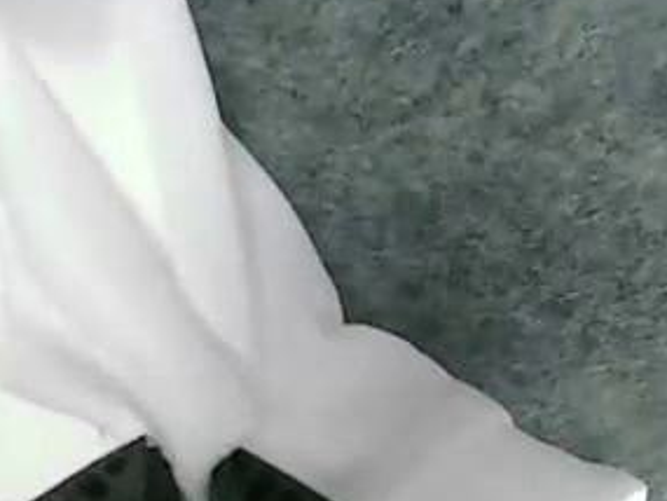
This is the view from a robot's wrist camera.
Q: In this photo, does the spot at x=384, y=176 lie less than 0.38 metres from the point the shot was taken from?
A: Yes.
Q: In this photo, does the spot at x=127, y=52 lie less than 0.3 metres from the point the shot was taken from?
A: Yes.
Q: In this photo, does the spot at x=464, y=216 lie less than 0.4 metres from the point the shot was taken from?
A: Yes.
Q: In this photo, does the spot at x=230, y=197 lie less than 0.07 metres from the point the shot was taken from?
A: No.
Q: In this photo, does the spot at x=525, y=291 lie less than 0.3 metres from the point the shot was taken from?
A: Yes.
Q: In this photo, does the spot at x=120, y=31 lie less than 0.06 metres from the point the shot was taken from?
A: No.
